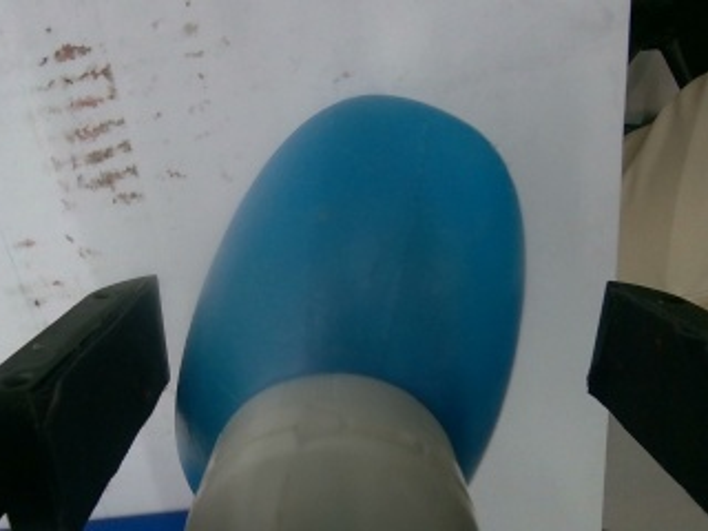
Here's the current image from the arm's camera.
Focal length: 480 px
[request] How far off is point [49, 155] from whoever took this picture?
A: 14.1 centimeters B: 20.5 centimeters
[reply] B
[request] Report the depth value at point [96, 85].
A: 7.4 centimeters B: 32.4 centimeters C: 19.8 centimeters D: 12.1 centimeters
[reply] C
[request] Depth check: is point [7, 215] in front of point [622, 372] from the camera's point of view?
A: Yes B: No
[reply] B
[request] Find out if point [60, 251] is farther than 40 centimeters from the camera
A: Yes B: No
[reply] B
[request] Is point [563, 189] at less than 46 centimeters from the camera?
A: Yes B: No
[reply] A
